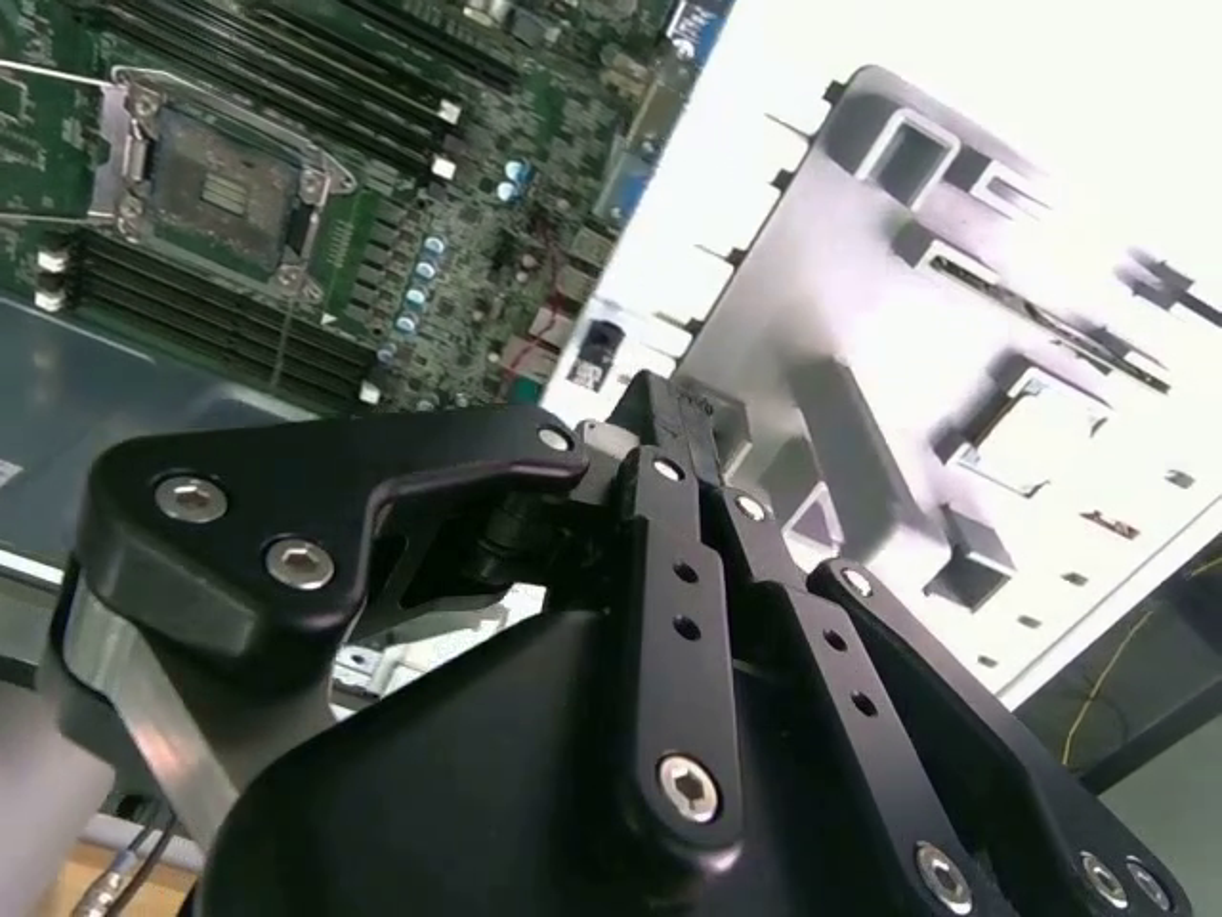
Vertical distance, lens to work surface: 34.3 cm
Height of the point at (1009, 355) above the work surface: 0.0 cm
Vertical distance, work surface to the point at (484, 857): 31.0 cm
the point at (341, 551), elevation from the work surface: 28.4 cm
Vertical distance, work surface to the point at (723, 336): 0.0 cm
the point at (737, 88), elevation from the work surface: 16.1 cm
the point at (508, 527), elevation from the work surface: 25.6 cm
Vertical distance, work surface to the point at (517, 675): 28.9 cm
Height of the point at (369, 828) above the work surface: 31.0 cm
